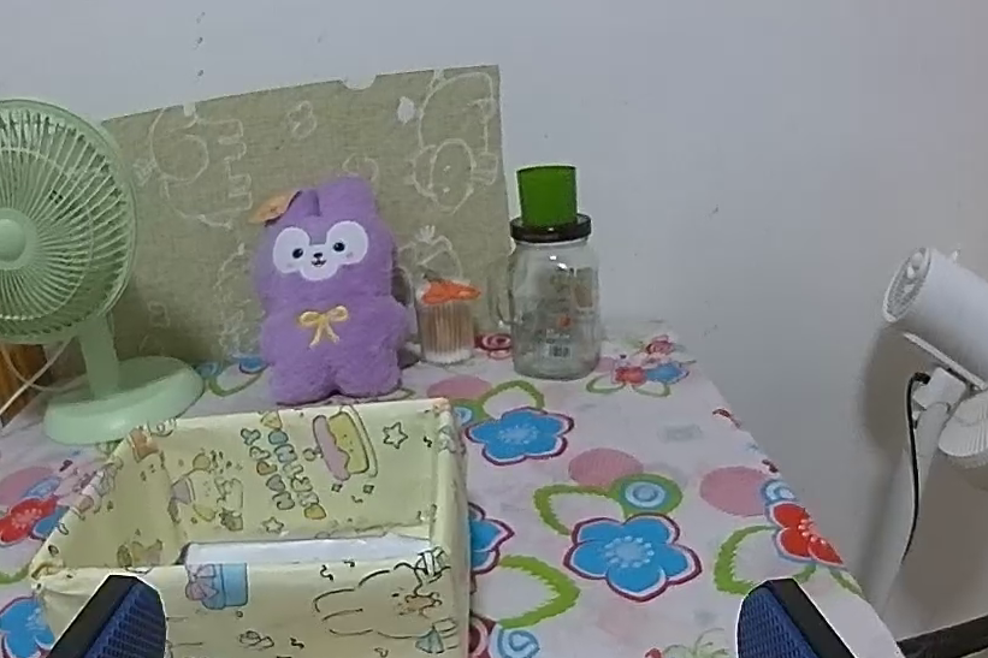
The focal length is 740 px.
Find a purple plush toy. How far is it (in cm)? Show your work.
Location: (327, 306)
Edge pixels: (258, 297), (397, 283)
Size in pixels = sqrt((397 - 258)**2 + (297 - 283)**2) = 140 px
Actual size ~ 13.2 cm
Depth = focal length * actual size / size in pixels = 740 * 13.2 / 140 = 69.8 cm
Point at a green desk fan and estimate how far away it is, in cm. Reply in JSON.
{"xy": [28, 266], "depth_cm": 53.3}
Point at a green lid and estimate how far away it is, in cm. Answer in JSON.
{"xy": [548, 197], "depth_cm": 61.5}
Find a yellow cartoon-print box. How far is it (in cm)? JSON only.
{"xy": [324, 615], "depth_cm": 29.3}
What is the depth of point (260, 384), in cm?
73.2
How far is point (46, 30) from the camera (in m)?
0.66
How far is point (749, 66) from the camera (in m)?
0.69
